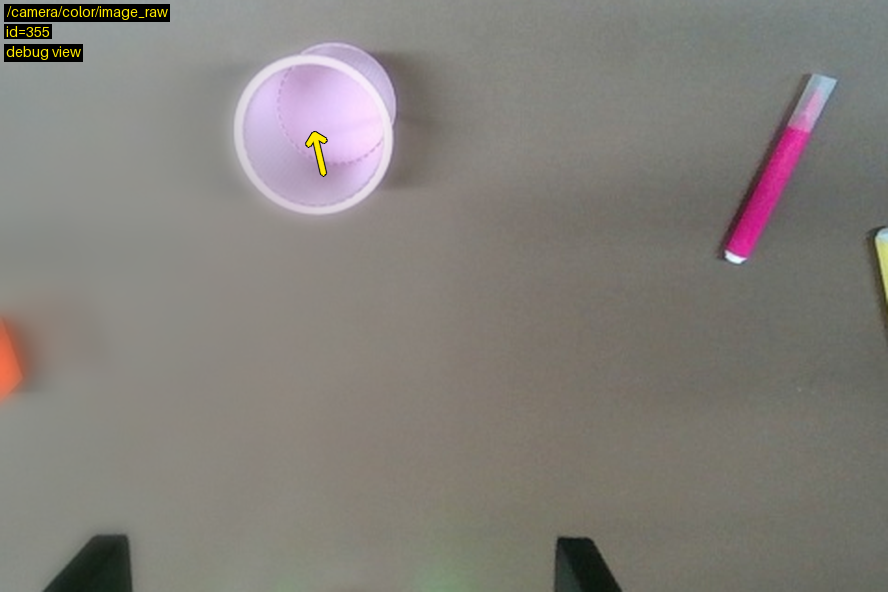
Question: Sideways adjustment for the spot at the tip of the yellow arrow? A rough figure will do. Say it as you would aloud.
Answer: Four centimetres left.

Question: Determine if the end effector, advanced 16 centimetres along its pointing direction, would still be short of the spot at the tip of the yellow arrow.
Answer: Yep.

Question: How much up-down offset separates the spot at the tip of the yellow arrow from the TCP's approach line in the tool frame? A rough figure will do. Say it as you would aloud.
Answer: Fifteen centimetres up.

